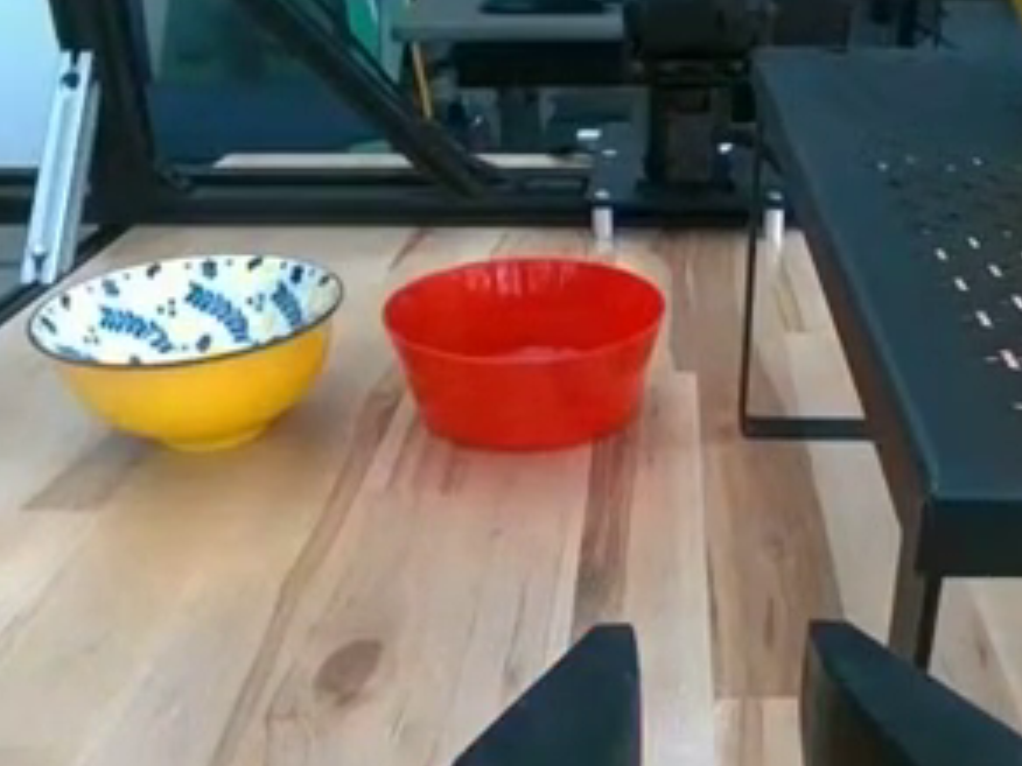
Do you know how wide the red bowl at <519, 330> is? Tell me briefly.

Roughly 0.100 metres.

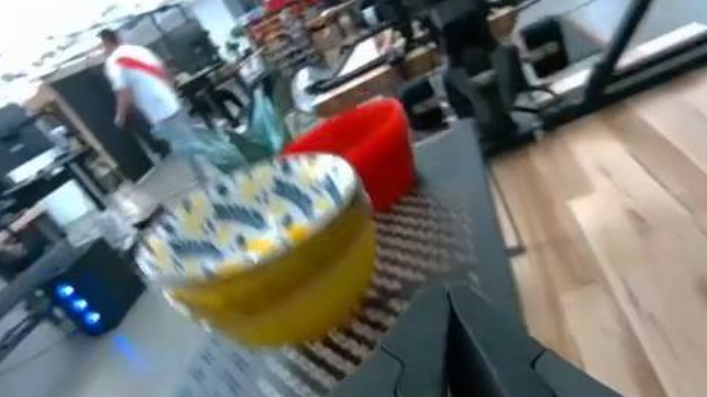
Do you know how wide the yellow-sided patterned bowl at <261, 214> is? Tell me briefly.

Roughly 0.109 metres.

